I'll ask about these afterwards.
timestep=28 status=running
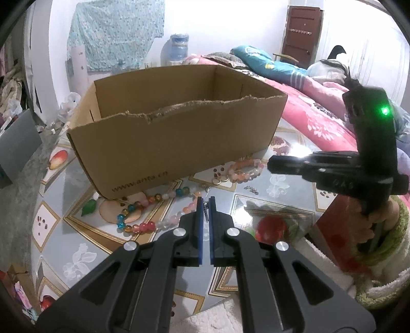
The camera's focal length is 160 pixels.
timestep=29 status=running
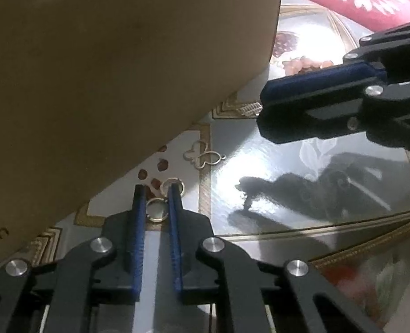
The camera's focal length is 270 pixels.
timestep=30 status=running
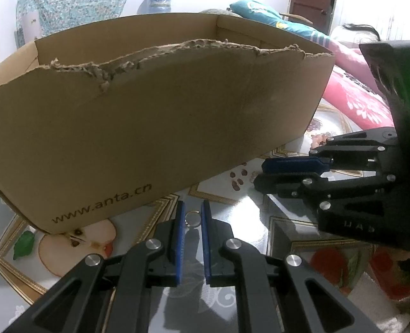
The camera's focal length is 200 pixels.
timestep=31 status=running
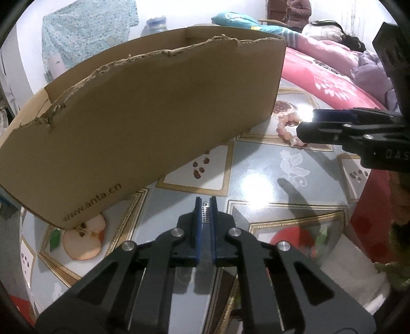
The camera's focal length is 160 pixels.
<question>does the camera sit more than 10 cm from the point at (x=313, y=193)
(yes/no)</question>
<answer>Yes</answer>
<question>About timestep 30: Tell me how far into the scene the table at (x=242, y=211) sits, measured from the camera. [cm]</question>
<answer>Relative to the camera, the table at (x=242, y=211) sits at a depth of 15.0 cm.</answer>
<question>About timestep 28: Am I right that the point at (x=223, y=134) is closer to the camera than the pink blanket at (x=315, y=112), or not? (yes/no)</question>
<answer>Yes</answer>
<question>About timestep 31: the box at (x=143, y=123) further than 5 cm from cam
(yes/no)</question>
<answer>Yes</answer>
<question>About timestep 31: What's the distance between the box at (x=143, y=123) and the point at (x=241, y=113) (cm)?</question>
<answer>The segment joining the box at (x=143, y=123) and the point at (x=241, y=113) has a length of 10.4 cm.</answer>
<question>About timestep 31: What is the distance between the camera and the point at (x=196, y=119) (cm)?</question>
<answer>The camera is separated from the point at (x=196, y=119) by 12.6 cm.</answer>
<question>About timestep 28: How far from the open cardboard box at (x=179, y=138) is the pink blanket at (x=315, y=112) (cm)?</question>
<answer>Straight-line distance, the pink blanket at (x=315, y=112) to the open cardboard box at (x=179, y=138): 48.9 cm.</answer>
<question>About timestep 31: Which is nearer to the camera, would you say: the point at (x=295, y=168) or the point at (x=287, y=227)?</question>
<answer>Comparing the point at (x=295, y=168) with the point at (x=287, y=227), the nearer to the camera is the point at (x=287, y=227).</answer>
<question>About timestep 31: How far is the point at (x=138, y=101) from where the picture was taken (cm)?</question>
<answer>Measured from the camera, the point at (x=138, y=101) is 8.5 cm away.</answer>
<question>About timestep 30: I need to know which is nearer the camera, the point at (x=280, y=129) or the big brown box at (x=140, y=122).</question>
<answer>Comparing how far the point at (x=280, y=129) and the big brown box at (x=140, y=122) are from the camera, the nearer is the big brown box at (x=140, y=122).</answer>
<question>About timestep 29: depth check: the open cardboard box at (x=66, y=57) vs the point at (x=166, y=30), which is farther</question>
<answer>Ranking the open cardboard box at (x=66, y=57) and the point at (x=166, y=30) by depth, the farther comes out as the point at (x=166, y=30).</answer>
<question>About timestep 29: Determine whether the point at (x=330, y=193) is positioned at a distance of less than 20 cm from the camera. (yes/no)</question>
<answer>Yes</answer>
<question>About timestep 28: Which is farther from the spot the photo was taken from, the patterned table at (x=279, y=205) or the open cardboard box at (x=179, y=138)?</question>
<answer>Depth comparison of the patterned table at (x=279, y=205) and the open cardboard box at (x=179, y=138): the farther is the patterned table.</answer>
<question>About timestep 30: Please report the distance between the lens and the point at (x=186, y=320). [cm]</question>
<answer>The camera depth at the point at (x=186, y=320) is 9.1 cm.</answer>
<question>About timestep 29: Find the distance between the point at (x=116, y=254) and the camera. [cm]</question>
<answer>The distance between the lens and the point at (x=116, y=254) is 8.0 cm.</answer>
